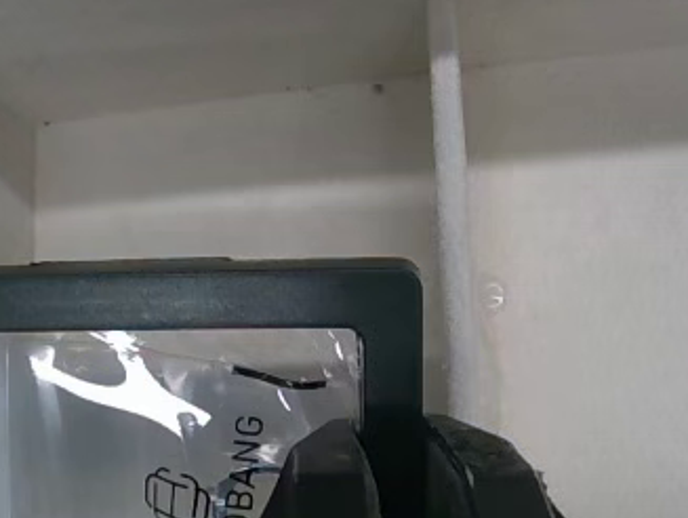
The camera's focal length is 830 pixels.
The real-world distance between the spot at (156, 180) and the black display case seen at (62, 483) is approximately 6.2cm.
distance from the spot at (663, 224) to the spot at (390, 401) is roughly 6.2cm
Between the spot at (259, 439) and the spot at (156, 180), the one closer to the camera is the spot at (259, 439).
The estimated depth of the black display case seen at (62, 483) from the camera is 9.9cm.
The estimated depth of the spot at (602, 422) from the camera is 12.6cm.
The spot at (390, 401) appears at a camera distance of 9.2cm.
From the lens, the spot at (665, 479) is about 12.3cm away.
